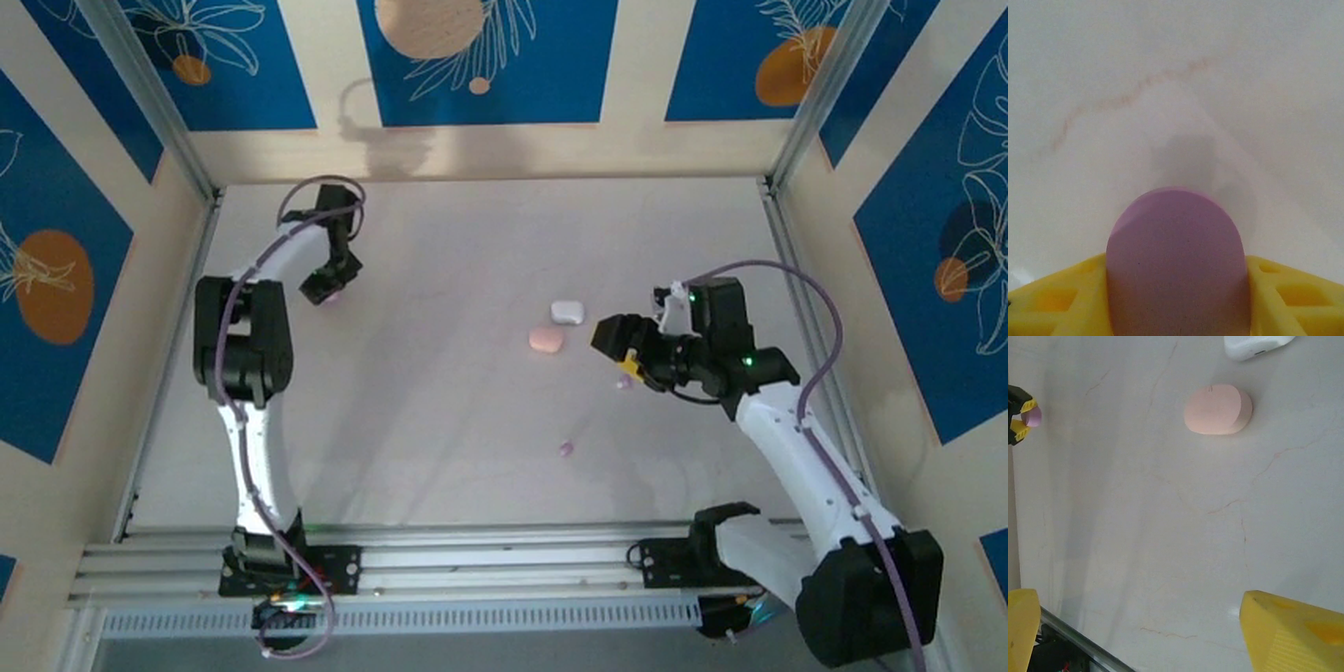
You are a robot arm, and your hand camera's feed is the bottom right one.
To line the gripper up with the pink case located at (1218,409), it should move 6.5 cm to the right and 4.0 cm up.
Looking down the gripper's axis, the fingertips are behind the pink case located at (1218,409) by 17.1 cm.
